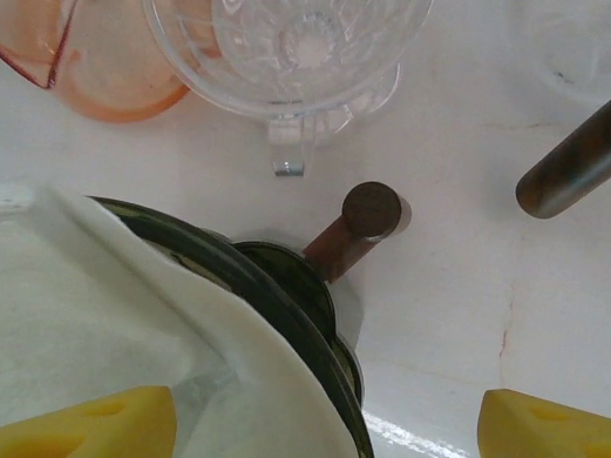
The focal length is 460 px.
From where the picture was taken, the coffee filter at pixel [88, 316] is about 10 cm away.
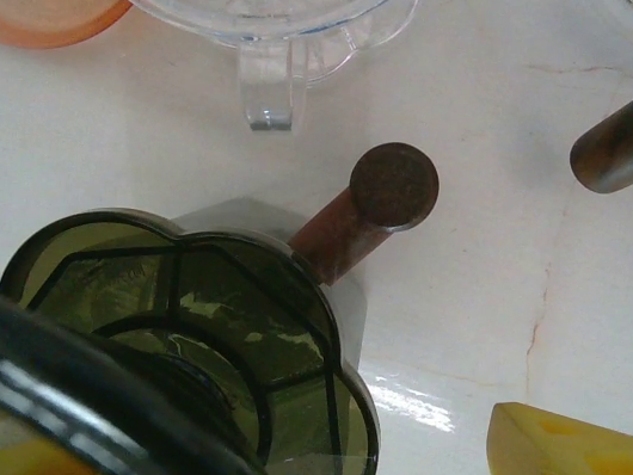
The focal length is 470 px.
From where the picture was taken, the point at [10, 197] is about 21 cm away.
